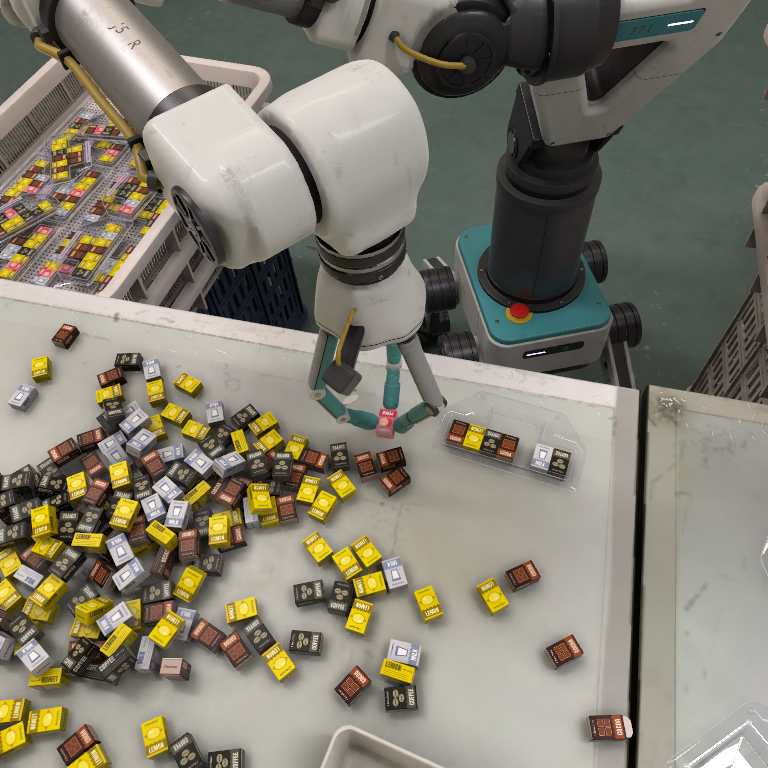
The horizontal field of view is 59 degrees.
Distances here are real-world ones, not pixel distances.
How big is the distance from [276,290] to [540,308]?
2.076 feet

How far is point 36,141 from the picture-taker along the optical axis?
1247mm

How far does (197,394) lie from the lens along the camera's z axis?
2.332 ft

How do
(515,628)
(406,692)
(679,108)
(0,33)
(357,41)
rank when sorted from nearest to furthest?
1. (406,692)
2. (515,628)
3. (357,41)
4. (679,108)
5. (0,33)

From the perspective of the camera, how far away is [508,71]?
2.338 metres

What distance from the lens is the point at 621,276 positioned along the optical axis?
177.8cm

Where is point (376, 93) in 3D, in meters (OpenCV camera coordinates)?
(-0.004, -0.155, 0.361)

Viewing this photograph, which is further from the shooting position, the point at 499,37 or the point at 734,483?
the point at 499,37

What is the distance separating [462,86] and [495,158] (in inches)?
57.09

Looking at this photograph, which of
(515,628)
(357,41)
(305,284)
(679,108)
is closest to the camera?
(515,628)

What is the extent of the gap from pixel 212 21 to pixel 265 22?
0.212 meters

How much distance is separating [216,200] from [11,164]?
3.561 feet

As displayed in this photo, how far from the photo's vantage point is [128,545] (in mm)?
594

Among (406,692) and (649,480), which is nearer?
(406,692)

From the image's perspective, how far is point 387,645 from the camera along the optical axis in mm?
560

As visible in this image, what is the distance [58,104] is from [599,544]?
1248 mm

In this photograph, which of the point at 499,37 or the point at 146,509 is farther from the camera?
the point at 499,37

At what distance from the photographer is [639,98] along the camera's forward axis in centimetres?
85.3

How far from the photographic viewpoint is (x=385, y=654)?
55.6 cm

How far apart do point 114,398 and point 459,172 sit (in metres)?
1.591

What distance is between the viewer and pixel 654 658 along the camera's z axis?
54.3 centimetres

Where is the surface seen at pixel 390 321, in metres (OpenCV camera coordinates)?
(0.005, -0.043, 0.470)

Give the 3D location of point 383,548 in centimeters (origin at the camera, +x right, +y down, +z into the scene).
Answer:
(0.0, 14.7, 60.7)
